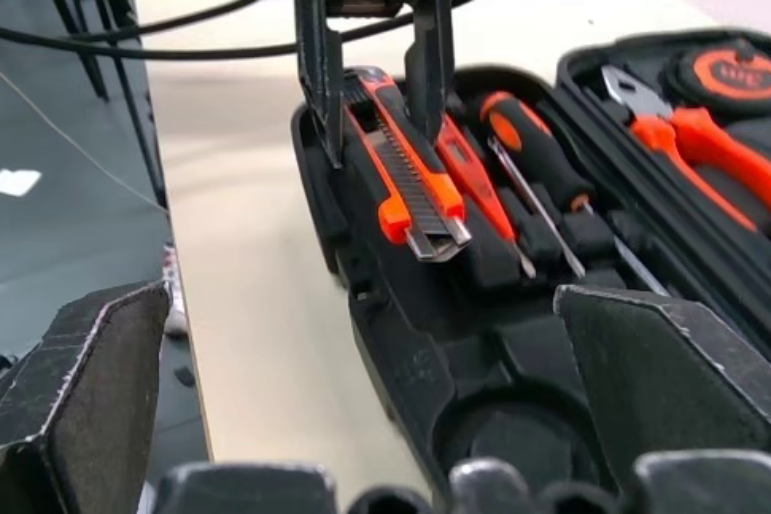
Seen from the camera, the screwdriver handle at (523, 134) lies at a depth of 12.0 inches.
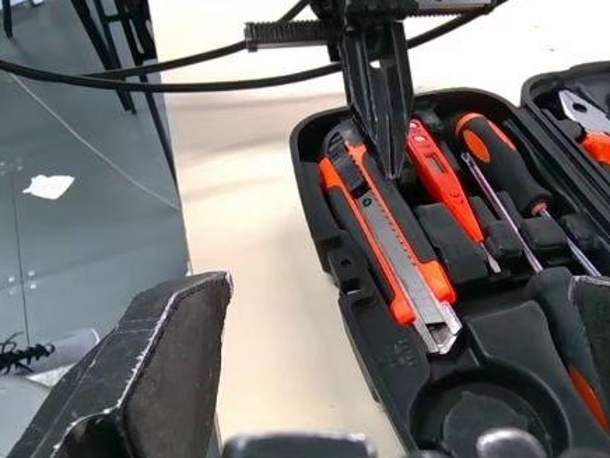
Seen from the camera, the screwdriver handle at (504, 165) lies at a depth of 12.0 inches.
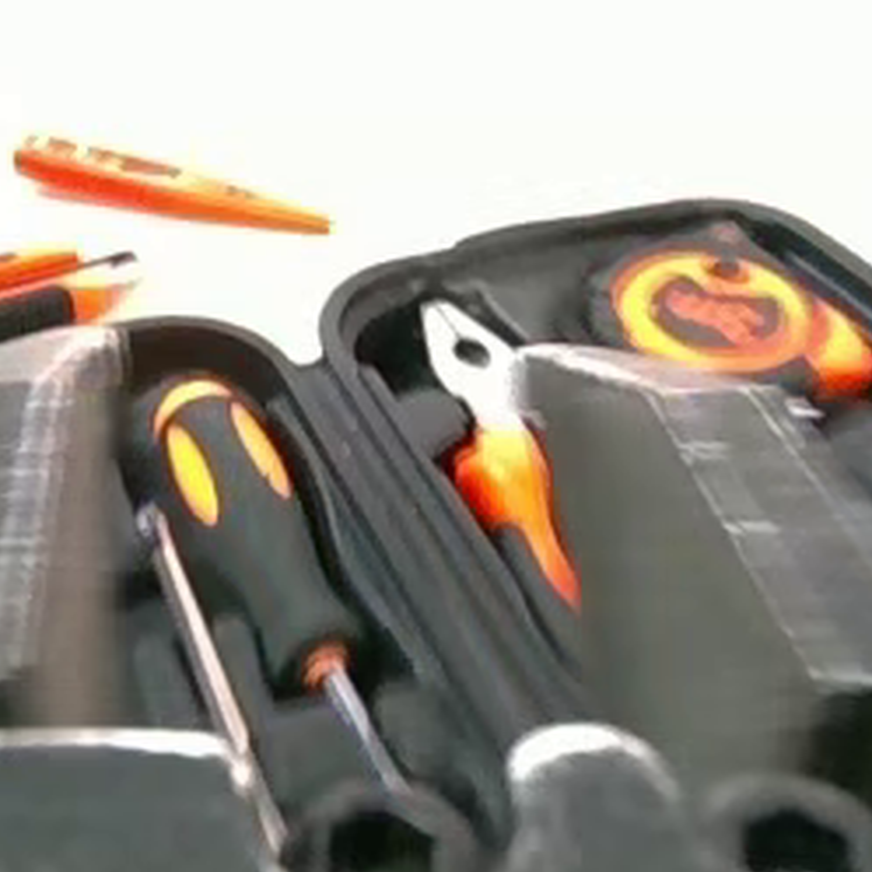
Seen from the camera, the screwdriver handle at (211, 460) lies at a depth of 12.0 inches.
